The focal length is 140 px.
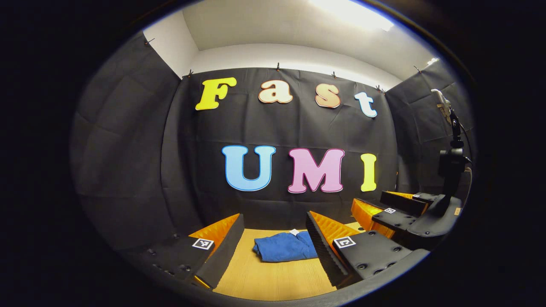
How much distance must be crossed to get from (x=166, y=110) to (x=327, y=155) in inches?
50.57

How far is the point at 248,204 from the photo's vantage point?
830mm

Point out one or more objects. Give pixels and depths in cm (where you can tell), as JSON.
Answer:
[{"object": "blue garment", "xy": [283, 247], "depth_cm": 57.4}, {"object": "wooden table", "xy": [265, 277]}]

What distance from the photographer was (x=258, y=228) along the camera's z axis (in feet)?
2.72

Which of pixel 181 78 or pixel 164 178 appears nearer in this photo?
pixel 164 178

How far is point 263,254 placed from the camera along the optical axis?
0.49 meters

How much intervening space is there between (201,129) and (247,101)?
1.278 ft

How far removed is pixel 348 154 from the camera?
0.87 metres

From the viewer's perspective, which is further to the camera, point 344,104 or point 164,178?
point 344,104

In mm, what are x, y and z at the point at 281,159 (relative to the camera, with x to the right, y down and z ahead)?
(59, 21, 858)

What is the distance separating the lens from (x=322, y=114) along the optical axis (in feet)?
2.92

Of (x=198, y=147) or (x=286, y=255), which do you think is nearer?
(x=286, y=255)

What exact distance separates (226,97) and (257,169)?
0.63 metres

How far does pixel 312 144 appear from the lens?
869mm

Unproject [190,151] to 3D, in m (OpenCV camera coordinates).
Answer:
(-0.568, -0.042, 0.832)

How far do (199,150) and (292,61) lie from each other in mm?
1222

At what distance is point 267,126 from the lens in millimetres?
873

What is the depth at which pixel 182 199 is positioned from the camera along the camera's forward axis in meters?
0.78
